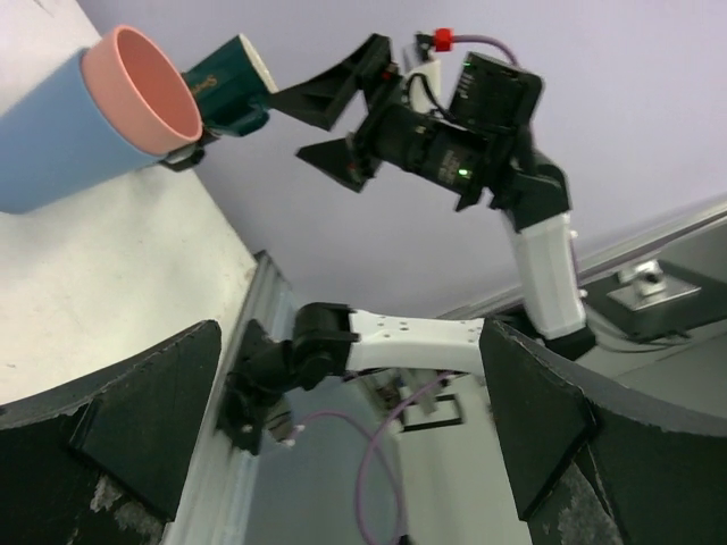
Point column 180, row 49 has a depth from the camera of 64.7 centimetres.
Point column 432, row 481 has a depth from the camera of 255.8 centimetres.
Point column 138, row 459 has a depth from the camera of 9.4 centimetres.
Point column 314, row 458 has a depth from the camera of 66.1 centimetres.
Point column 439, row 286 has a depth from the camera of 86.9 centimetres.
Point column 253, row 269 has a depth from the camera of 74.5 centimetres.
